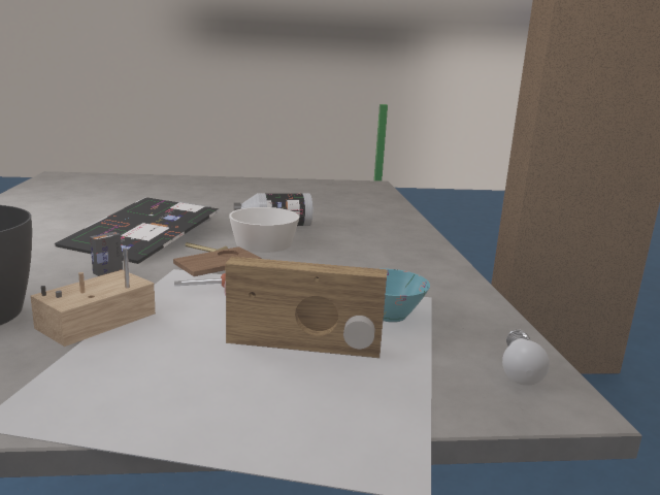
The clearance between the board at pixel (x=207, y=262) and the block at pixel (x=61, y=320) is 4.6 inches.
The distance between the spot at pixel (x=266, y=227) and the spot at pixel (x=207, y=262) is 4.7 inches.
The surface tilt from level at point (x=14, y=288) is 77°.
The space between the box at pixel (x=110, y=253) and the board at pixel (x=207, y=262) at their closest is 3.0 inches.
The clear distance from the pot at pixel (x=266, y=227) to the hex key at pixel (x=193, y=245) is 0.9 inches.
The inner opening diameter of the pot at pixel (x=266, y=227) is 4.5 inches.
